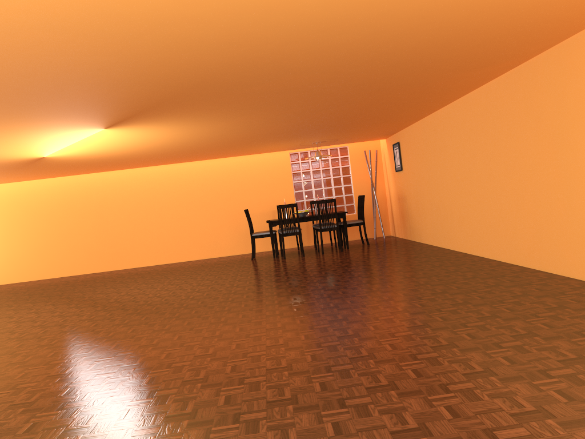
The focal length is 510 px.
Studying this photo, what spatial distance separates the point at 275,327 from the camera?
340cm

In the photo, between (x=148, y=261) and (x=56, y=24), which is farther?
(x=148, y=261)

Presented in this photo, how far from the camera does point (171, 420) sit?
80.6 inches

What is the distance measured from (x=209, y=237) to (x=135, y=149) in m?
3.05

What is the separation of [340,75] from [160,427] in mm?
2751

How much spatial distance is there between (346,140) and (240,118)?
139 inches

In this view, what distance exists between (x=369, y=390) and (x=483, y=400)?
1.48ft

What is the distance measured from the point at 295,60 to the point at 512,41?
149cm

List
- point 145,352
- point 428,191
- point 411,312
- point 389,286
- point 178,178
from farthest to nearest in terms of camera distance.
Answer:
1. point 178,178
2. point 428,191
3. point 389,286
4. point 411,312
5. point 145,352

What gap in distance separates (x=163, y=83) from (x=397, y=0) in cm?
168

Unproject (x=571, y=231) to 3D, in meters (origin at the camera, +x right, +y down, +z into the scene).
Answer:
(2.06, 0.09, 3.75)

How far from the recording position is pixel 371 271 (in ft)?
17.4

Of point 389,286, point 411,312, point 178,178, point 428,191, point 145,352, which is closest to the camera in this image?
point 145,352

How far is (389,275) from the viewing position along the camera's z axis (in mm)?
4908

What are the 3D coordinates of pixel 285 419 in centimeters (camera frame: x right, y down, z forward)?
(-3, 76, 193)

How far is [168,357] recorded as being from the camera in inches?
117

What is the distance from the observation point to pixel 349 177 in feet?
30.3

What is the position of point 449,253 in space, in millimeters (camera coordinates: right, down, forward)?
(1845, 400, 5962)

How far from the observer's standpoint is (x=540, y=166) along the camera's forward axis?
4051 millimetres

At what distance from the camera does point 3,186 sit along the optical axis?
8.88 metres

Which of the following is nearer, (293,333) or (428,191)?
(293,333)

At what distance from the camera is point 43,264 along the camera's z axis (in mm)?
8951
